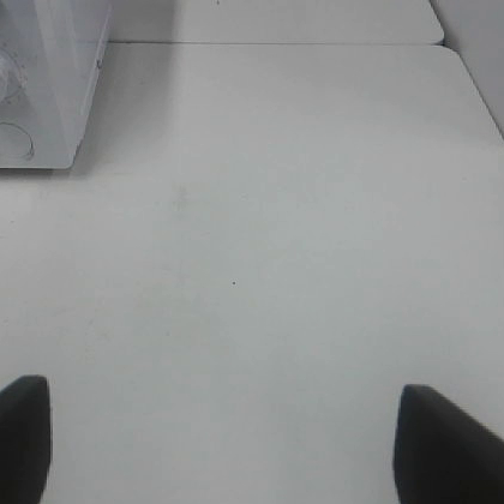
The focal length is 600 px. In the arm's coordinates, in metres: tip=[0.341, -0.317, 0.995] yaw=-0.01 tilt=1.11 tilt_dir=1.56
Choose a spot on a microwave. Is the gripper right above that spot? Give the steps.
Microwave: pixel (24, 72)
Where the gripper would land: below the image
Offset right in the image ≈ -0.142 m
Offset up in the image ≈ 0.345 m
Image right, in the arm's axes = (cos(yaw), sin(yaw)) = (cos(-0.01), sin(-0.01)) = (1.000, -0.010)
Image up, in the arm's axes = (-sin(yaw), cos(yaw)) = (0.010, 1.000)
Move = offset right · image right + offset up · image up = -0.142 · (1.000, -0.010) + 0.345 · (0.010, 1.000) = (-0.139, 0.346) m
New position = tip + move = (0.341, -0.317) + (-0.139, 0.346) = (0.202, 0.029) m
Distance to move = √((-0.139)² + 0.346²) = 0.373 m
Lined up (within 0.02 m)? 0.373 ≥ 0.02, so no
